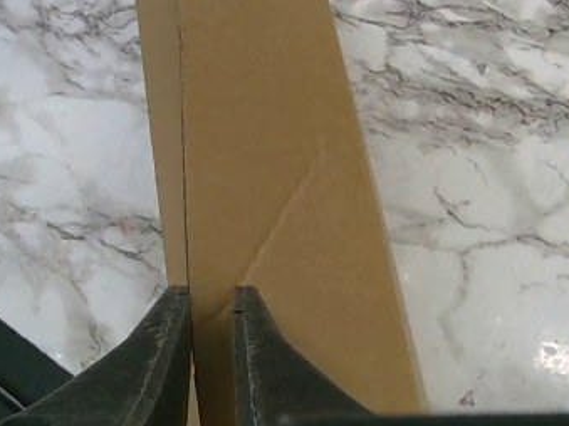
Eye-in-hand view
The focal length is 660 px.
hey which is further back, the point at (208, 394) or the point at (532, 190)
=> The point at (532, 190).
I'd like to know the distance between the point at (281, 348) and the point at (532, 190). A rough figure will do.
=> 29 cm.
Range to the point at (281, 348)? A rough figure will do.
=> 10 cm.
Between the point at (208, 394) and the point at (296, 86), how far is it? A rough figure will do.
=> 8 cm.
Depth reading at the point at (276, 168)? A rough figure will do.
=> 17 cm.
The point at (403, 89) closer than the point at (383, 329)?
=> No.
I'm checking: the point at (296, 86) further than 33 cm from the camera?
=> No.
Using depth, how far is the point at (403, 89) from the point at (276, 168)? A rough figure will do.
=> 24 cm.
